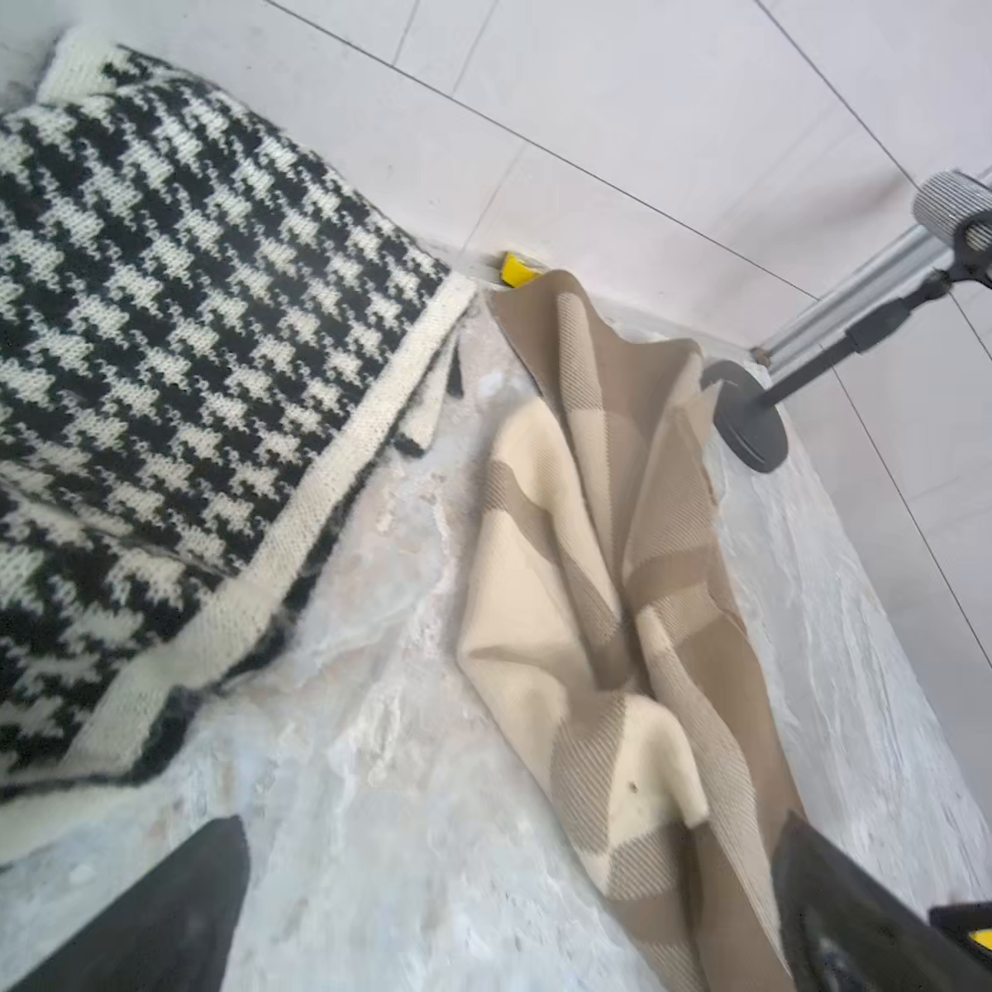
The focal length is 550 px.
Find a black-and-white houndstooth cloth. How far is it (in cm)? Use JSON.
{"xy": [94, 332], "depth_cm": 20.5}
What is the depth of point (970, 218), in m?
0.402
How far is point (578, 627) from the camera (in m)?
0.291
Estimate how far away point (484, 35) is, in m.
0.280
